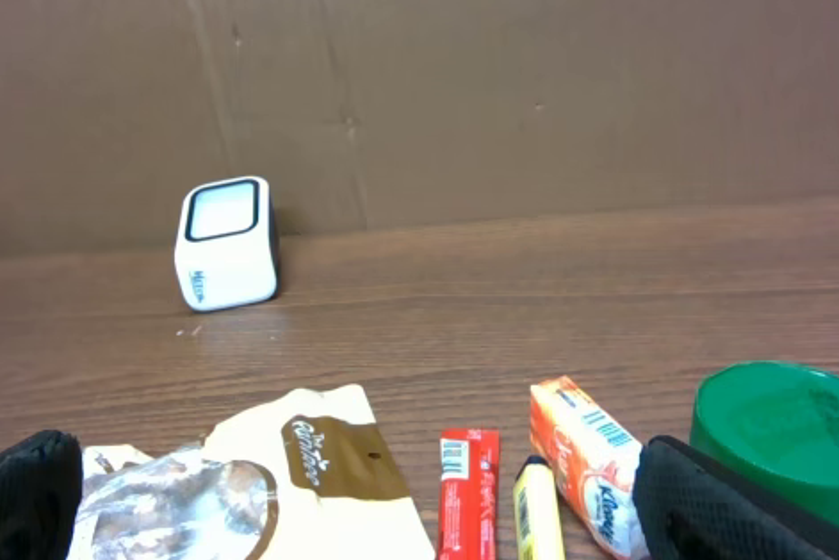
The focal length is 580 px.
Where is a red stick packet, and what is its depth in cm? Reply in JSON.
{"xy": [471, 446], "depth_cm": 32.9}
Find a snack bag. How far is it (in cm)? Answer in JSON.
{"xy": [590, 448], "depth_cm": 26.1}
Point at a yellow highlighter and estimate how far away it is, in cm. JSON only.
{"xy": [535, 491], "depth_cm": 27.7}
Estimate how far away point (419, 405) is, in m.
0.379
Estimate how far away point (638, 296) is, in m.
0.443
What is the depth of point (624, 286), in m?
0.459
